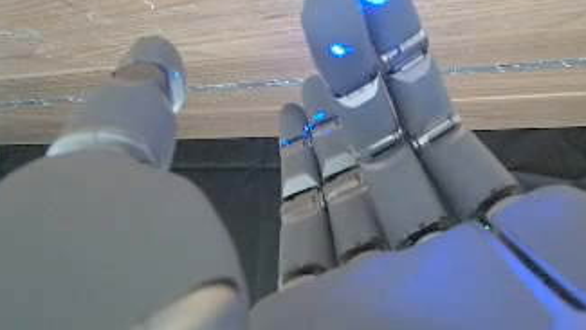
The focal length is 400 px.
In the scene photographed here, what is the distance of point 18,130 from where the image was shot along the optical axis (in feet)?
2.512

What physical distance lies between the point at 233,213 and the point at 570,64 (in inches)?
21.84

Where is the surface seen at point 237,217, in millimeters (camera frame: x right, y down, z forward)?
(-91, 83, 725)

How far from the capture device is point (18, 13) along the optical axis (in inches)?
12.71

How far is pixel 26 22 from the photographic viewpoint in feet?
1.108

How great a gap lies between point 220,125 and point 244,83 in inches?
8.47

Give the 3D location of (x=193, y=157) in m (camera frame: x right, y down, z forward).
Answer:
(-0.173, -0.012, 0.771)

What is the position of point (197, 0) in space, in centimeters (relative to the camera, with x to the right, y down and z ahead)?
(-6.1, -10.0, 27.8)

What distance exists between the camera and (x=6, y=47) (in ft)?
1.285

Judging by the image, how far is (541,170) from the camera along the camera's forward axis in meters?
0.540

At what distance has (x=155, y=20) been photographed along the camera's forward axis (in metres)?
0.314

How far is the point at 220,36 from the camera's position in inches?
12.97

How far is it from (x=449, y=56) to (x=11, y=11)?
33.3cm

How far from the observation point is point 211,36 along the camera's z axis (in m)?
0.331

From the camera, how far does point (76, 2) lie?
0.297 meters
